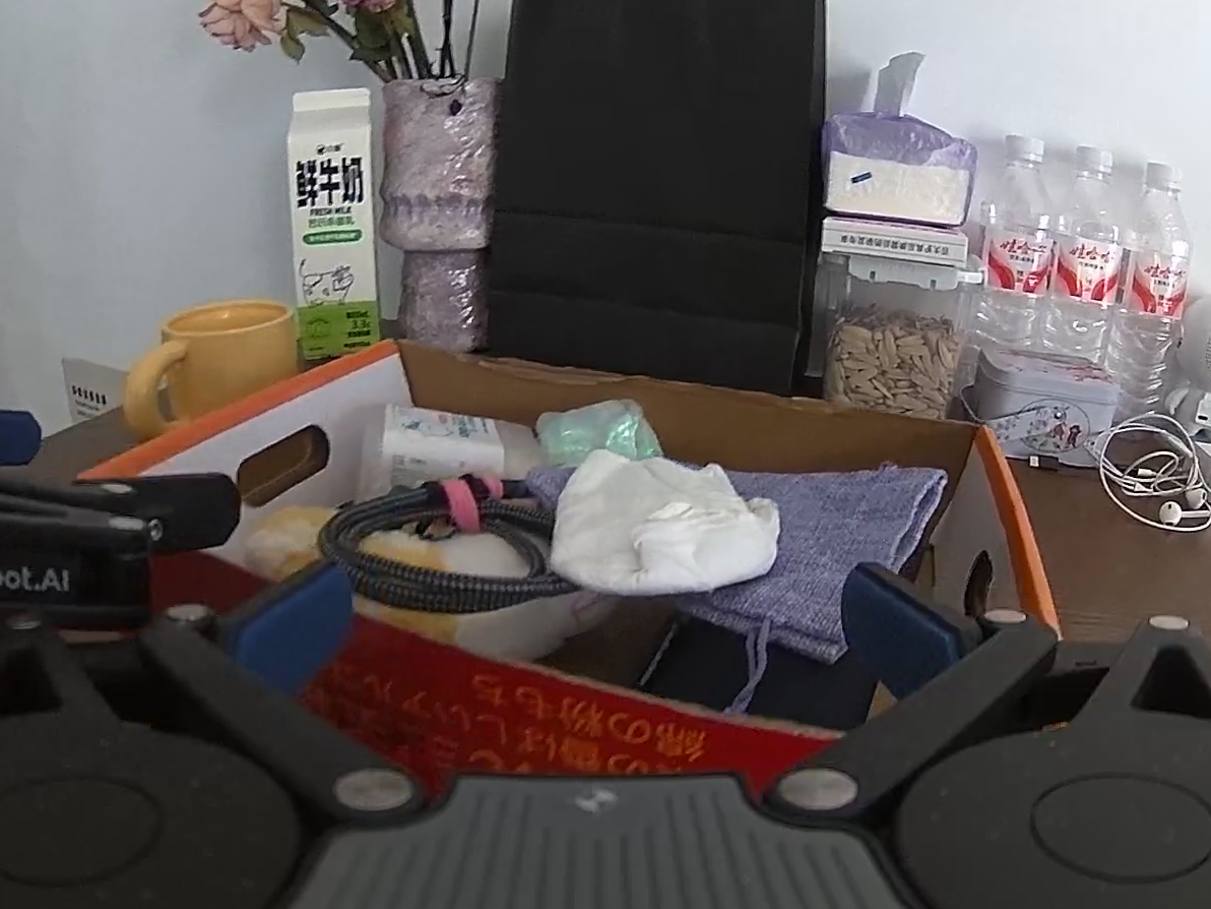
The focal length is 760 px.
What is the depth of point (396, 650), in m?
0.181
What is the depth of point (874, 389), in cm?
51.7
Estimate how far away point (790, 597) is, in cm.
22.1
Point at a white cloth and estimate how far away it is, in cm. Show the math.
Location: (639, 525)
Edge pixels: (556, 514), (776, 545)
Size in pixels = sqrt((776 - 556)^2 + (545 - 514)^2) = 222 px
True size: about 7.2 cm
Depth = focal length * true size / size in pixels = 760 * 7.2 / 222 = 24.6 cm
